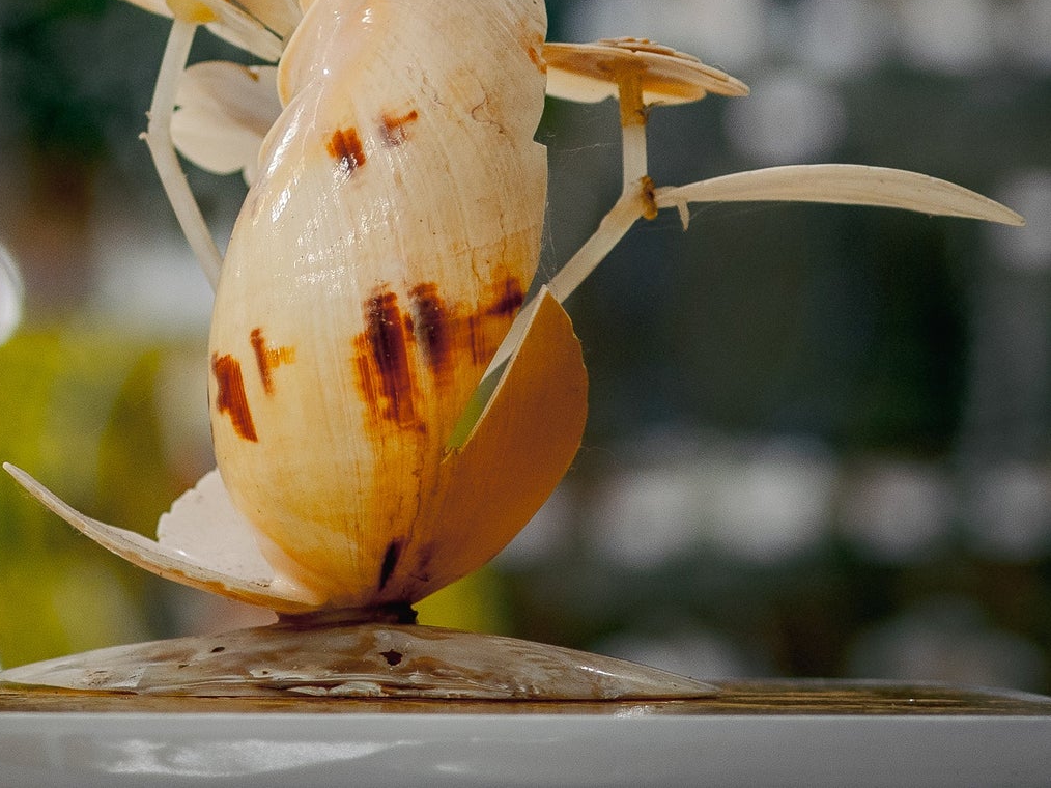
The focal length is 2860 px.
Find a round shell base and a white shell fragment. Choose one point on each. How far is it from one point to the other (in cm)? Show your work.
Round shell base: at (361, 669), depth ≈ 30.8 cm
White shell fragment: at (186, 561), depth ≈ 32.0 cm
Offset across the image ≈ 2.1 cm
Depth offset = 32.0 - 30.8 = 1.2 cm
Straight-line distance = √(offset across the image² + depth offset²) = √(2.1² + 1.2²) = 2.4 cm
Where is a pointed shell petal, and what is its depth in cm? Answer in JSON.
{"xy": [842, 191], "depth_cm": 32.8}
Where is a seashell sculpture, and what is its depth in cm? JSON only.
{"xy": [363, 178], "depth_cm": 31.6}
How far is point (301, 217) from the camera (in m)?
0.318
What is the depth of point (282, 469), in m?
0.319
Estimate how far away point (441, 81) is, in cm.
31.9
